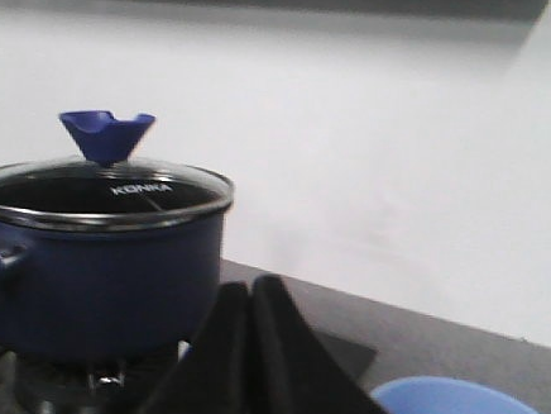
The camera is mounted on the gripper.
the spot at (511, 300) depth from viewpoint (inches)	22.4
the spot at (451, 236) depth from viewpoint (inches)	22.8
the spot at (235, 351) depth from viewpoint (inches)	3.4
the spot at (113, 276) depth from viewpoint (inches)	13.6
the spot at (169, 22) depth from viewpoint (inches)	26.4
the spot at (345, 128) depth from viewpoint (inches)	23.7
